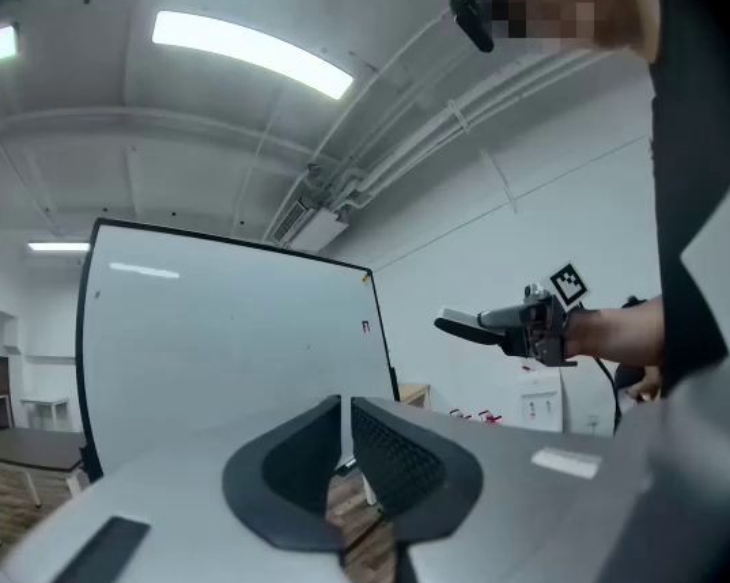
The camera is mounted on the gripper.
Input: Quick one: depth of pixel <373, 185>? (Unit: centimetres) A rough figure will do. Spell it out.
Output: Two hundred eleven centimetres.
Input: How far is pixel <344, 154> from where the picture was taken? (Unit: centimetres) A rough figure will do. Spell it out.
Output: Two hundred forty-one centimetres.
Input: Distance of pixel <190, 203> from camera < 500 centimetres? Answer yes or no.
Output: Yes.
